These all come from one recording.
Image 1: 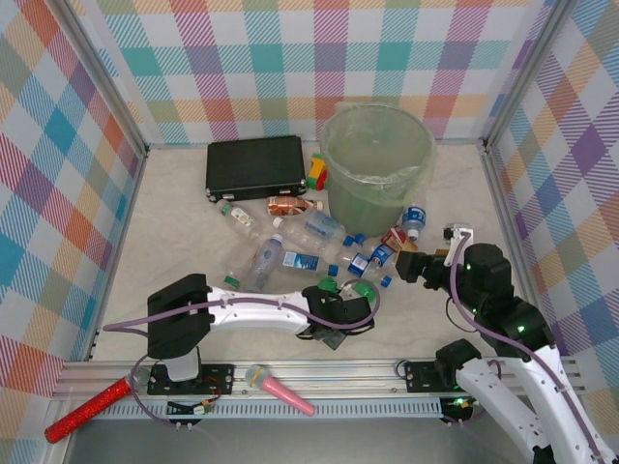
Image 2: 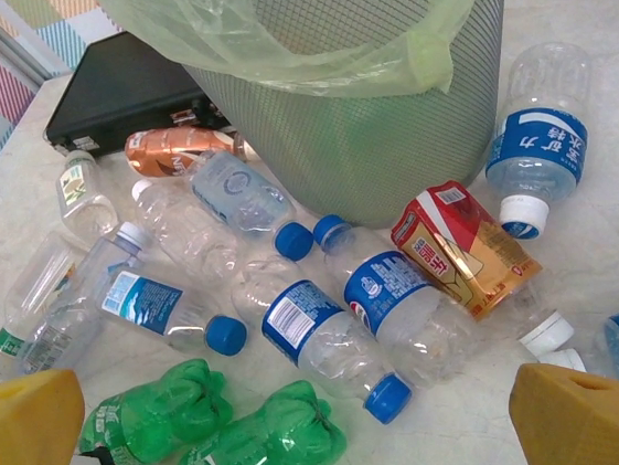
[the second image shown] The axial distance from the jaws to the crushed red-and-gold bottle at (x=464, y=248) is 7.3 inches.
